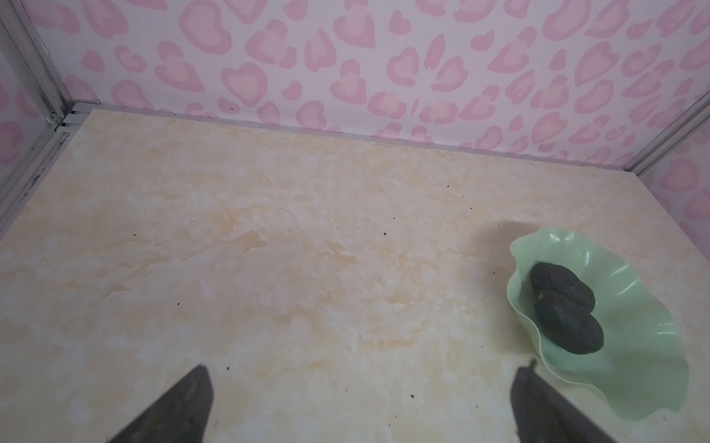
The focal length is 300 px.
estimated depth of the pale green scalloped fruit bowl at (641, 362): 0.377 m.
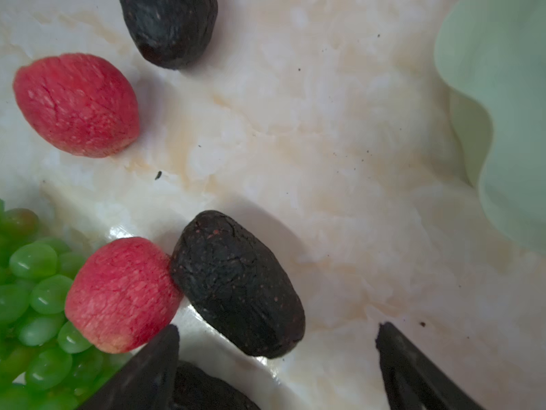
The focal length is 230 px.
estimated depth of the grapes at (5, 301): 0.114 m.
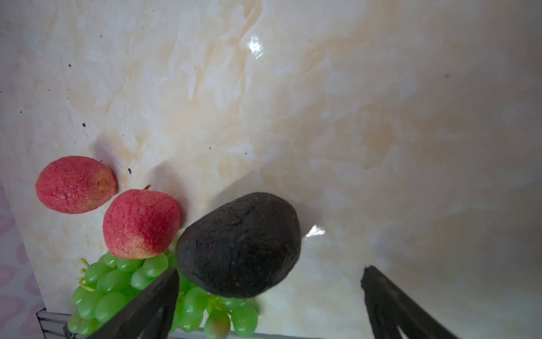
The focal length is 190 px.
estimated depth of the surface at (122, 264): 0.160 m.
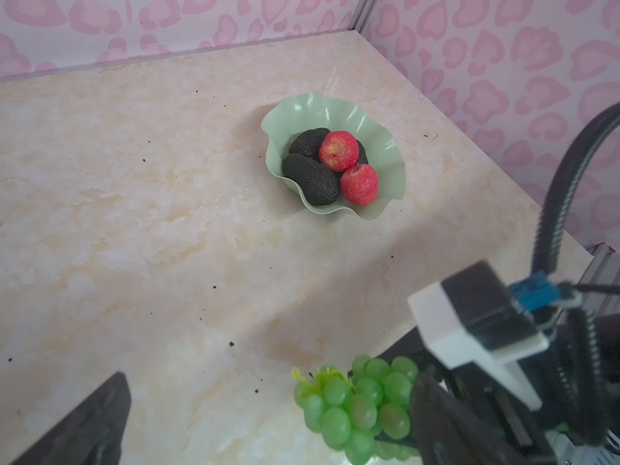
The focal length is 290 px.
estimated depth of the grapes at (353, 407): 0.205 m.
